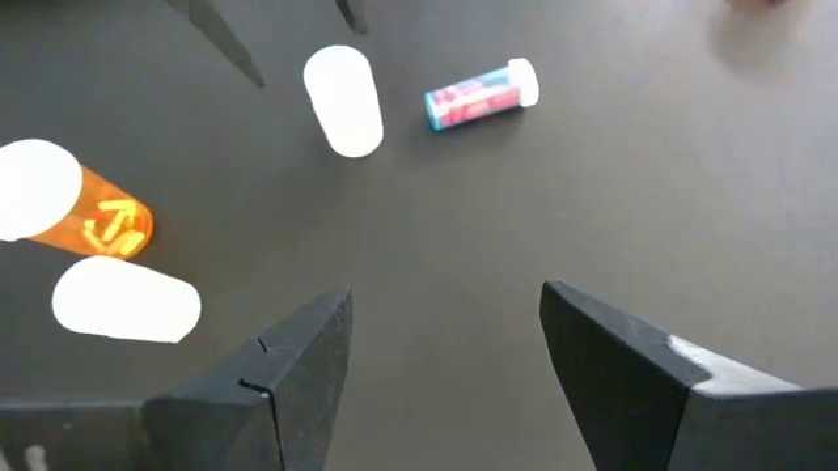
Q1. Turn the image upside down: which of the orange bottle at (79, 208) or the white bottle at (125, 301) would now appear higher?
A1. the white bottle

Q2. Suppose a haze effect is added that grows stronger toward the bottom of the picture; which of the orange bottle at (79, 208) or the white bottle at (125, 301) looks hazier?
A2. the white bottle

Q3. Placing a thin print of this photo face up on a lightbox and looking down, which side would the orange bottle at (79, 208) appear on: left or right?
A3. left

